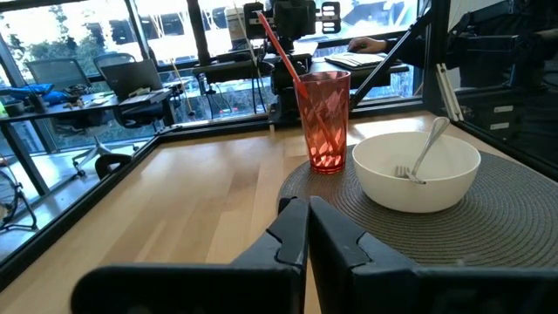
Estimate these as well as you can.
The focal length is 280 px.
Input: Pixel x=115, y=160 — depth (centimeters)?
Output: 62.2
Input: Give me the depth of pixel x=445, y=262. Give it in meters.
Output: 0.275
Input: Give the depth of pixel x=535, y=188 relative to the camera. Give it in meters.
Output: 0.366
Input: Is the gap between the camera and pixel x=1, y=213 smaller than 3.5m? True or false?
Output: True.
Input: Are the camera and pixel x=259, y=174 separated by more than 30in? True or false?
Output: False.
